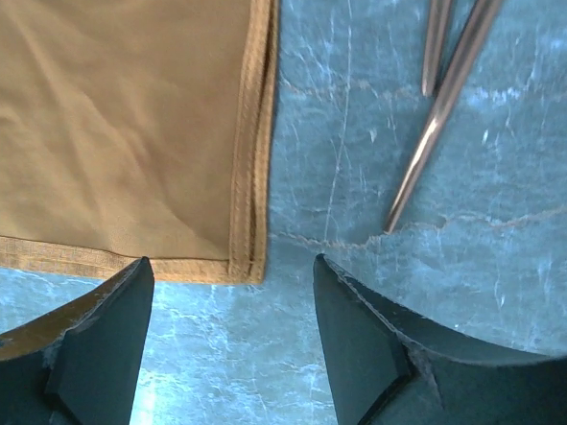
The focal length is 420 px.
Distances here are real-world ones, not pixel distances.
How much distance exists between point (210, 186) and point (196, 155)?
0.57 inches

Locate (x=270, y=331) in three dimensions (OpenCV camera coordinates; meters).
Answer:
(-0.007, 0.054, 0.188)

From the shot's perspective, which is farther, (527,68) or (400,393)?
(527,68)

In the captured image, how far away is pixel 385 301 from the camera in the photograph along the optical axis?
4.19 inches

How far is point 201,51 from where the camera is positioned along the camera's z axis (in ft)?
0.546

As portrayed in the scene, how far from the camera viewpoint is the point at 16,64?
0.177m

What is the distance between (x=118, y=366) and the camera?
100mm

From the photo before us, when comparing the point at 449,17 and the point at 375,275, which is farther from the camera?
the point at 375,275

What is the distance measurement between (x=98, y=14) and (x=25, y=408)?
0.165 metres

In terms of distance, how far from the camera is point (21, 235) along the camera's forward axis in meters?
0.194

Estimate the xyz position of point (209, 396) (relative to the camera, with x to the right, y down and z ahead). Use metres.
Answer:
(-0.036, 0.090, 0.198)

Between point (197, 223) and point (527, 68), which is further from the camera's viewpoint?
point (197, 223)

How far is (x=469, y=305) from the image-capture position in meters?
0.174

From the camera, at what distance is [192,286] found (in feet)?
0.616

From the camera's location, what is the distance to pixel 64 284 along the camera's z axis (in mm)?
197

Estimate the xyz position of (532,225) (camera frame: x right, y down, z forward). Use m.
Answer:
(0.093, 0.005, 0.166)

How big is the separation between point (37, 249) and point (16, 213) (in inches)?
0.82

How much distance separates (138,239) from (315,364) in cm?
9.9

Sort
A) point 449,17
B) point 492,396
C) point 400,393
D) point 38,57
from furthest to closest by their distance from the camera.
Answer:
point 38,57 → point 449,17 → point 400,393 → point 492,396

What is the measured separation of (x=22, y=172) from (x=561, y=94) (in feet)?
0.738

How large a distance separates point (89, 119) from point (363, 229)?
12.9 cm

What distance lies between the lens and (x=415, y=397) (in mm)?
67

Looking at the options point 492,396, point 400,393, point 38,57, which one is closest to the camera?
point 492,396
